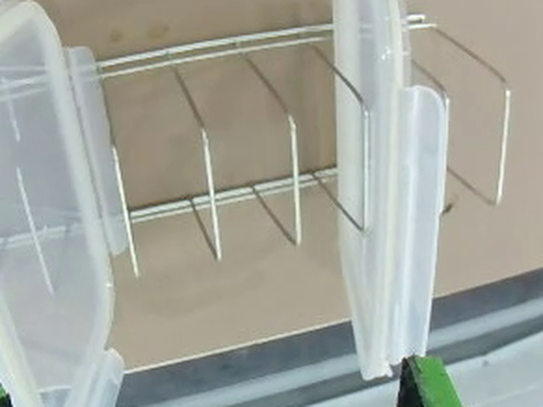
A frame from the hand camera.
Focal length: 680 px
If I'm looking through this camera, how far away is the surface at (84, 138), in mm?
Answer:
361 mm
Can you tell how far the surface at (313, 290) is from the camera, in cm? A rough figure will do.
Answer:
44 cm
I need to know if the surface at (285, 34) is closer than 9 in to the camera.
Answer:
nope
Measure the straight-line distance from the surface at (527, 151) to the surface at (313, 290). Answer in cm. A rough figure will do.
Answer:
17 cm
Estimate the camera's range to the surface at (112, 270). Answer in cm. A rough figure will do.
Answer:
40 cm
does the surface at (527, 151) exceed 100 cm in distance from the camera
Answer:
nope
